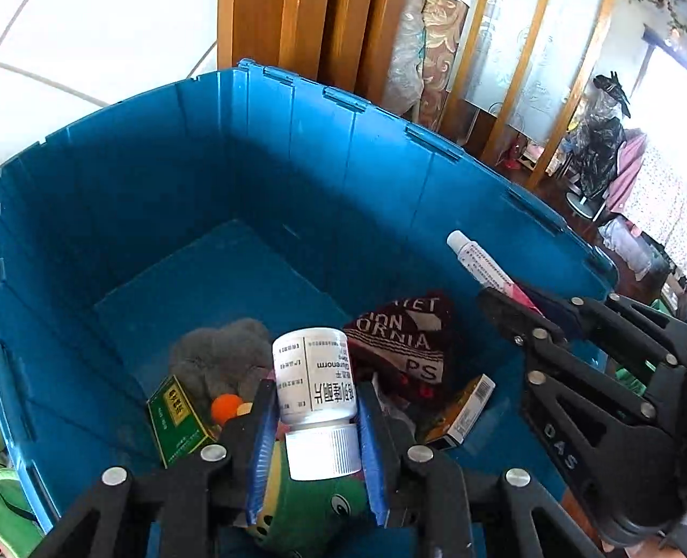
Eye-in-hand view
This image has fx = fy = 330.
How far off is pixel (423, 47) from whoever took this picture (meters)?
I'd say 0.817m.
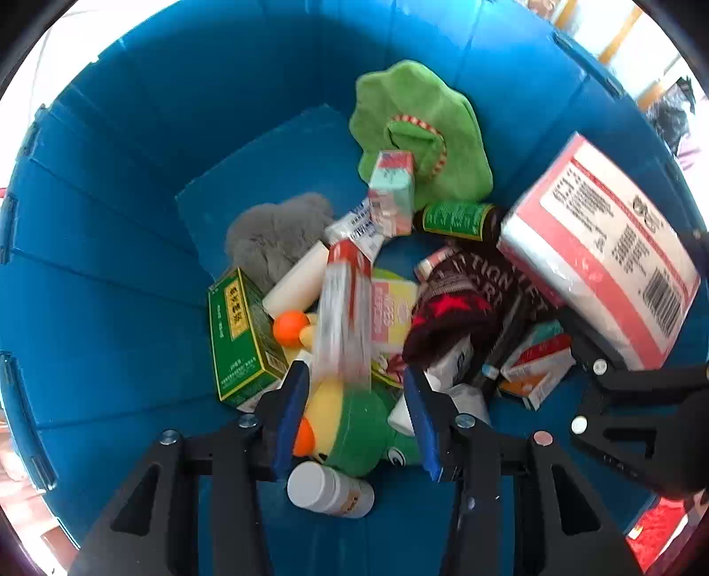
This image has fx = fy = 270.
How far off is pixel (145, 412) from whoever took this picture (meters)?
I'd say 0.125m.
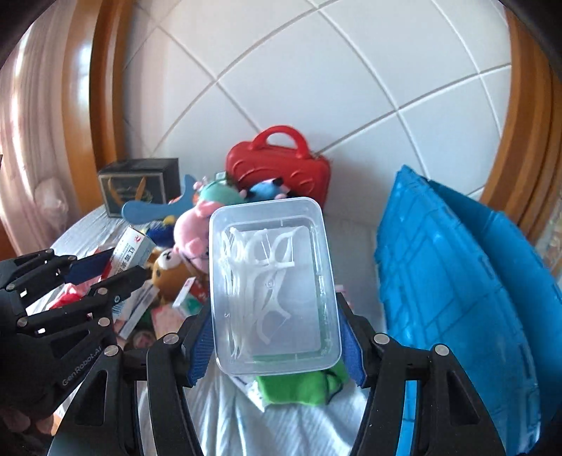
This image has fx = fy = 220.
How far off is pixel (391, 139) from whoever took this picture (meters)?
I'd say 0.585m.
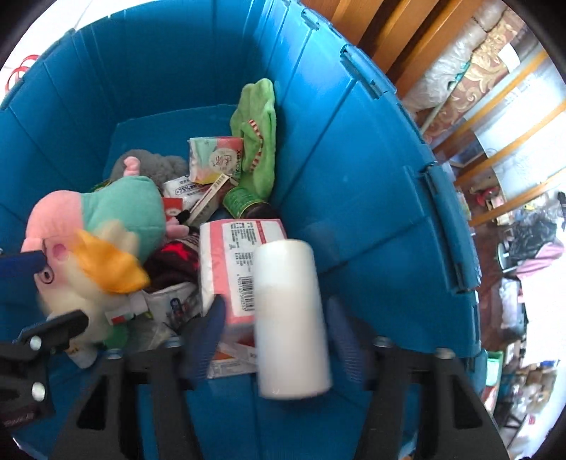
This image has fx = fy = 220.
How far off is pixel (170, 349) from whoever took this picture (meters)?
I'd say 0.069m.
